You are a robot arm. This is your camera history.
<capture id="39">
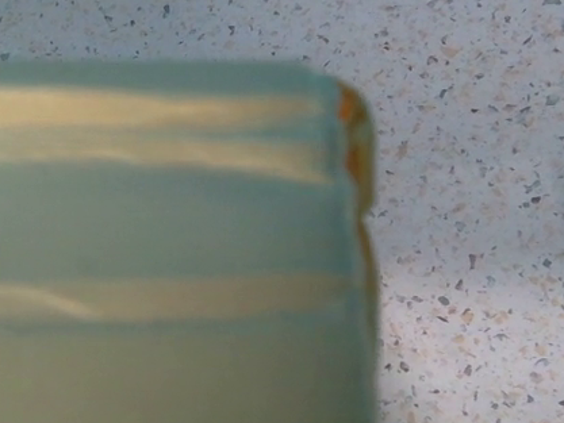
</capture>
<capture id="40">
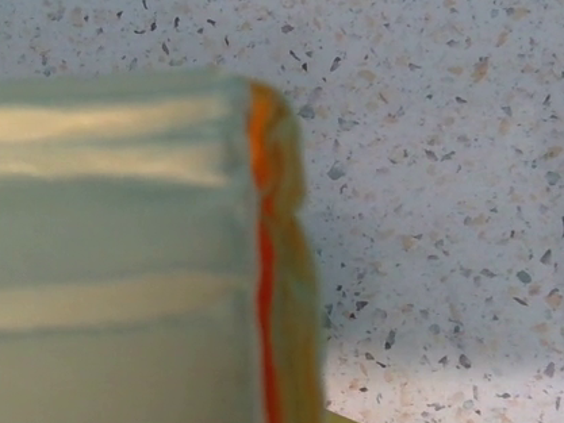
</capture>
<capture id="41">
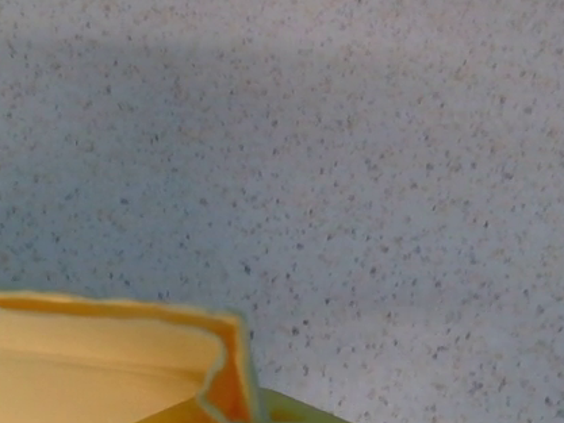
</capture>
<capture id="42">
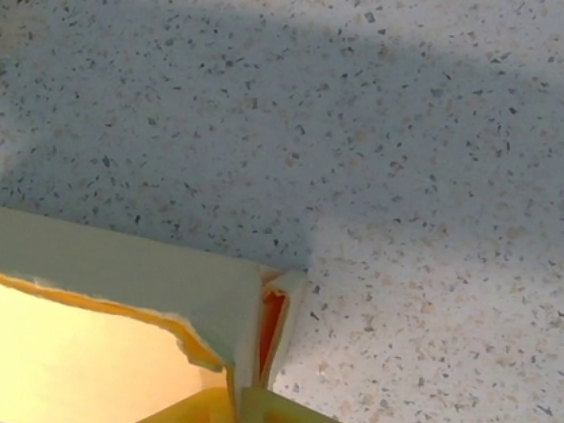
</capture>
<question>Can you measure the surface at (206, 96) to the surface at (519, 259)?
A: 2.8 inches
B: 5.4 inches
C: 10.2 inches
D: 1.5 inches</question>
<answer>B: 5.4 inches</answer>
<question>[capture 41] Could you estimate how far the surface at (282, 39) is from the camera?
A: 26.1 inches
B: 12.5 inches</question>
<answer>B: 12.5 inches</answer>
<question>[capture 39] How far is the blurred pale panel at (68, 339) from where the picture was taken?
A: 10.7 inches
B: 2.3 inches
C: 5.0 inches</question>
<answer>C: 5.0 inches</answer>
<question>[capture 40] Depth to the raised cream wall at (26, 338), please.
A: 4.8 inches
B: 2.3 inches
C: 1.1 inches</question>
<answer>A: 4.8 inches</answer>
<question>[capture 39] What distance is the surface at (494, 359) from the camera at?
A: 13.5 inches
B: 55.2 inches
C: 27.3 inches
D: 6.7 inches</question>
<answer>D: 6.7 inches</answer>
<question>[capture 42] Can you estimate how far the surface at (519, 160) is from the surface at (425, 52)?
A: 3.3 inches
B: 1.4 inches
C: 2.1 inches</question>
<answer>C: 2.1 inches</answer>
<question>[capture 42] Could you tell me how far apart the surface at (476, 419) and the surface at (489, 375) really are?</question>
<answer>0.7 inches</answer>
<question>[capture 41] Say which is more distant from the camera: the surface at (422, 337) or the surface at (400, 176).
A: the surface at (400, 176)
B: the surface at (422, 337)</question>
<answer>A: the surface at (400, 176)</answer>
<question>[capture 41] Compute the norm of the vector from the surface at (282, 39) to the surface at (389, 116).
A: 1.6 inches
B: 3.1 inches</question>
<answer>B: 3.1 inches</answer>
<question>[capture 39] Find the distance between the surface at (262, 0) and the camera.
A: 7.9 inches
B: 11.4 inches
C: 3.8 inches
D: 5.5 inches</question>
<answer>A: 7.9 inches</answer>
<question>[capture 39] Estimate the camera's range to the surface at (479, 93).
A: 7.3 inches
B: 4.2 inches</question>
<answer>A: 7.3 inches</answer>
